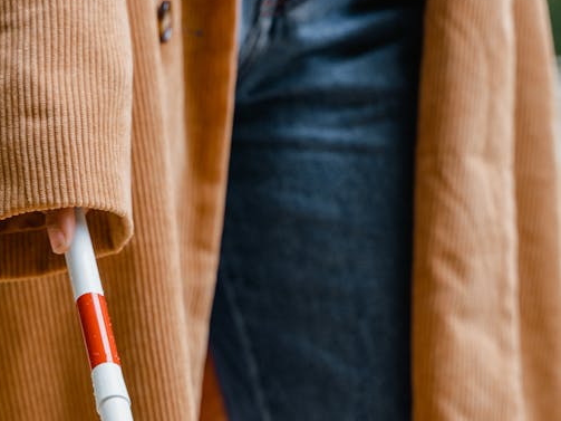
### how long the red stripe on cane @ (97, 328) in real life
Roughly 0.04 m.

### What is the distance between the camera and the red stripe on cane @ (97, 328)?
1.47 m, roughly.

